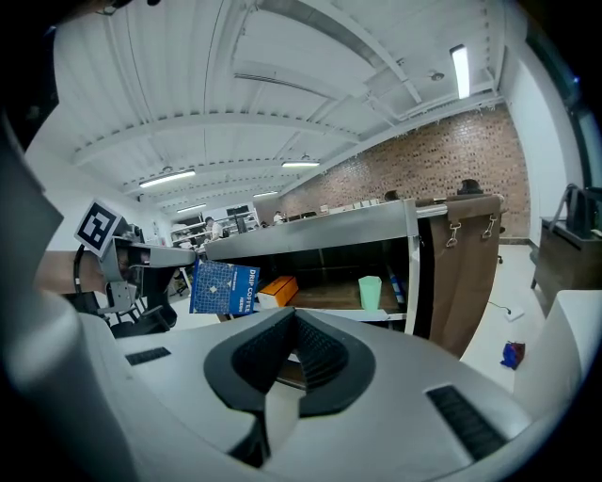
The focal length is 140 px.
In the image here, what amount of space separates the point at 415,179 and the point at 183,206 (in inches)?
281.38

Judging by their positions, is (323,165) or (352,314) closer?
(352,314)

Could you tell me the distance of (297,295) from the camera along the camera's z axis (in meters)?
0.578

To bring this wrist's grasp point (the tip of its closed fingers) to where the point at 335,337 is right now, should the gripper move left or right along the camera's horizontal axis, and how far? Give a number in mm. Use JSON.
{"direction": "right", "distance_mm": 27}

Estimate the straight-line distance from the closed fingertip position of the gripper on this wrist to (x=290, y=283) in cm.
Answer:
48.4

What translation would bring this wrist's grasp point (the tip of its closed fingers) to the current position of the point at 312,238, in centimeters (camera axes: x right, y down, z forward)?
(4.3, -5.5, 24.3)

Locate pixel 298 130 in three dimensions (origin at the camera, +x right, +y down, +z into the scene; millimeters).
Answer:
(7, -2072, 2299)

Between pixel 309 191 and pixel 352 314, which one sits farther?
pixel 309 191

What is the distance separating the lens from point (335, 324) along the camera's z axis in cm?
8.0

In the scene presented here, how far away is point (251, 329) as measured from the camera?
7.1cm

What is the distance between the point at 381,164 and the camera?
9.540ft

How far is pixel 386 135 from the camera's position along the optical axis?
2555 mm

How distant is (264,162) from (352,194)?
2.604m

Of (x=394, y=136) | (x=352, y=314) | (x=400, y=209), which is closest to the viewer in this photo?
(x=400, y=209)

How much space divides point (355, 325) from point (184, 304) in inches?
130.24

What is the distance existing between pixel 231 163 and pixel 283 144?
1388 millimetres

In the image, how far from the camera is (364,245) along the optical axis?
71.0 cm

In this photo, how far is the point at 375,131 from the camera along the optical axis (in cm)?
272.1

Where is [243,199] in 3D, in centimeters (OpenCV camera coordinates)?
(-208.9, -153.1, 505.6)

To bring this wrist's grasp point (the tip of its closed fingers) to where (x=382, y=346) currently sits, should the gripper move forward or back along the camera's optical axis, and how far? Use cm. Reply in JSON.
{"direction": "back", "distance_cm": 5.4}

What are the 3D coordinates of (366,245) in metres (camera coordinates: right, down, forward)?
(0.361, 0.031, 0.707)

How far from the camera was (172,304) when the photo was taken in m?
2.210

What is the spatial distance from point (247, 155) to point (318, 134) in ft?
5.747

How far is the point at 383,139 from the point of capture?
8.723ft

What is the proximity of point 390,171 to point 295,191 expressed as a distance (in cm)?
337.2

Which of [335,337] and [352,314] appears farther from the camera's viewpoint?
[352,314]

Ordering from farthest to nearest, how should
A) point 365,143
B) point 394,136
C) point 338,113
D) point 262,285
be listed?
point 365,143 > point 394,136 > point 338,113 > point 262,285
